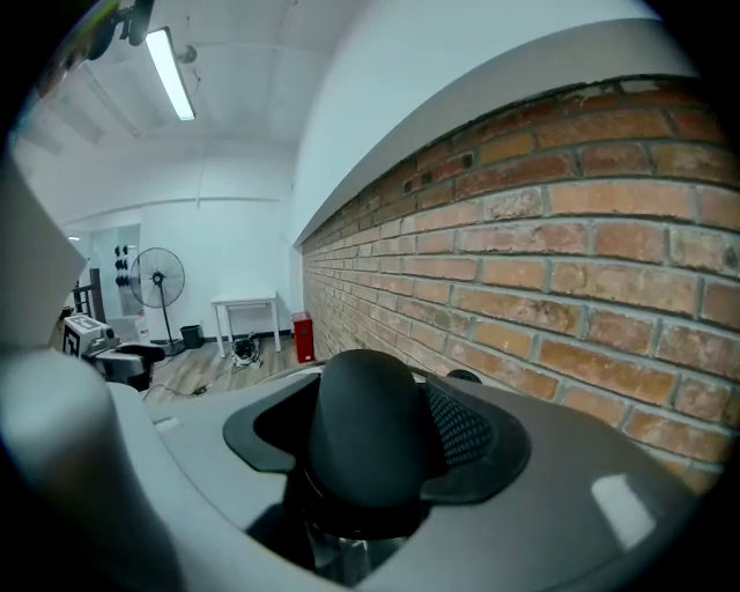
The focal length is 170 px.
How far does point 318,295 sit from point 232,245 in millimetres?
1737

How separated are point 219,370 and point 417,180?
8.075 ft

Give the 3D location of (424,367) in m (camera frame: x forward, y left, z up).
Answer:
(0.435, -0.145, -0.200)

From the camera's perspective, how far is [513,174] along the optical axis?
210mm

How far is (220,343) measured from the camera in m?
1.766

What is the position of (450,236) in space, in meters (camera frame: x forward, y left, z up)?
(0.346, -0.171, 0.121)

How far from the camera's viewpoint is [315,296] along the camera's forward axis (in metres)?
1.673

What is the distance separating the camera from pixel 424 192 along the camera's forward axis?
15.56 inches

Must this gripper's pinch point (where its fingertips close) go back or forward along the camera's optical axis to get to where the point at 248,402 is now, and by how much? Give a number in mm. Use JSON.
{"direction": "back", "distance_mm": 57}

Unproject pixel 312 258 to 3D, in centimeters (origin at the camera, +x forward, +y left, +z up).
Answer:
(170.2, 59.3, 34.9)

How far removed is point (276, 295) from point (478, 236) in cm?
270.7

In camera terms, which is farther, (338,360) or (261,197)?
(261,197)

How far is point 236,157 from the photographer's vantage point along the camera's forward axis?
182.1cm

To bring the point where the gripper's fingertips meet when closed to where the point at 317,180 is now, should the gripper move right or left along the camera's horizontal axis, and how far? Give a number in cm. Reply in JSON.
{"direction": "left", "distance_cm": 29.0}

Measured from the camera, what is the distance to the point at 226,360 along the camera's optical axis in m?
1.724

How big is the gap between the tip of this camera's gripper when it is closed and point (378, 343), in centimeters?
55.1

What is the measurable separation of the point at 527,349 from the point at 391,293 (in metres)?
0.396

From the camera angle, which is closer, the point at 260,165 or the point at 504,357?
the point at 504,357

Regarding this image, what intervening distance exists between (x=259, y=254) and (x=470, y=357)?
275.1 cm

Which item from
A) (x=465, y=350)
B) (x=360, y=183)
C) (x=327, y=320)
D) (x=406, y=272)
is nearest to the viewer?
(x=465, y=350)

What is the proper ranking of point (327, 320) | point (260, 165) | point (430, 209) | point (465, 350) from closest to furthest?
point (465, 350) → point (430, 209) → point (327, 320) → point (260, 165)

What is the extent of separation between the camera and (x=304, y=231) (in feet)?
4.522

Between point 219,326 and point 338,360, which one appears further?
point 219,326

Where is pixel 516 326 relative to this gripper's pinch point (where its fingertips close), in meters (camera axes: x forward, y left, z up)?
(0.130, -0.248, -0.004)

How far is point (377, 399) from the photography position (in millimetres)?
73

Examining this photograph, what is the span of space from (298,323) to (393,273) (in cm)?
164.4

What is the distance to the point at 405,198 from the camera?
46.2 cm
